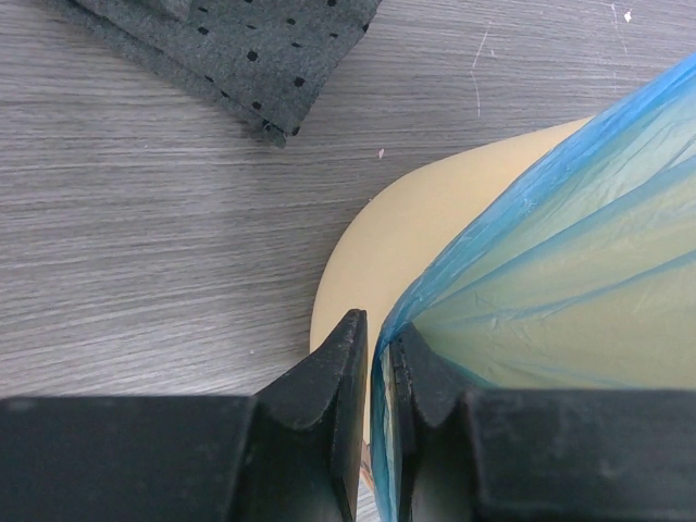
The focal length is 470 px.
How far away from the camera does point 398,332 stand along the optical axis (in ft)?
0.403

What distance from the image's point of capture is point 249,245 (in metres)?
0.247

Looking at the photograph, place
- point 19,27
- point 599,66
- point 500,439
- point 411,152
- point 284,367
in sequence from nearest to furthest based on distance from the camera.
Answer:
point 500,439 → point 19,27 → point 284,367 → point 411,152 → point 599,66

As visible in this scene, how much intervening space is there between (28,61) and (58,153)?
3.8cm

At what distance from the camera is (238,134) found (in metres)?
0.241

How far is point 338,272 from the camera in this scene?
25.5cm

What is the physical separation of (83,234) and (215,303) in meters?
0.066

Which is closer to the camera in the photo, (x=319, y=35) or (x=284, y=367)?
(x=319, y=35)

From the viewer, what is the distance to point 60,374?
216 mm

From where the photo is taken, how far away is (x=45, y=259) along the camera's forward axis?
0.211 m

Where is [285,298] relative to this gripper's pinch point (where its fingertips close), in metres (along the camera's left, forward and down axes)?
(0.042, 0.109, 0.001)

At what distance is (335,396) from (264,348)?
0.593ft

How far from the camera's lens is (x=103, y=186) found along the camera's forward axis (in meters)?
0.218

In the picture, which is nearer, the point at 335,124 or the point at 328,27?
the point at 328,27

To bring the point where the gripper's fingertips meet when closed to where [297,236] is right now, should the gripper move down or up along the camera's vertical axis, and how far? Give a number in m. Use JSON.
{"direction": "up", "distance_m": 0.032}

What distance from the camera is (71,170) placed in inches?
8.37

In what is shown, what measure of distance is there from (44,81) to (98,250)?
0.074 meters

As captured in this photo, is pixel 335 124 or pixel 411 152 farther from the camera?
pixel 411 152

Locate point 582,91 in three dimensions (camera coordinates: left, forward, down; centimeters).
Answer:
(-18.0, 34.6, -13.0)

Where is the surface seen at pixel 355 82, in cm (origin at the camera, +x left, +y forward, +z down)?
(-0.5, 26.6, -10.1)

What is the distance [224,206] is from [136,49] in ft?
0.252

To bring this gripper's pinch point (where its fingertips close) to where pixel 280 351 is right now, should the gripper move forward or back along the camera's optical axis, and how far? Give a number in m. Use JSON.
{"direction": "forward", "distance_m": 0.109}

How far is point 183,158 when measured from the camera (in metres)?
0.231

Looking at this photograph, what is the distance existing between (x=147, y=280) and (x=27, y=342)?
2.09 inches

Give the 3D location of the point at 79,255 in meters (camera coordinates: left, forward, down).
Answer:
(0.118, 0.216, -0.003)

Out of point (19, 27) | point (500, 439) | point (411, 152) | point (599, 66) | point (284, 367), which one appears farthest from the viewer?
point (599, 66)

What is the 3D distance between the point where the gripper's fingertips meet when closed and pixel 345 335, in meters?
0.031
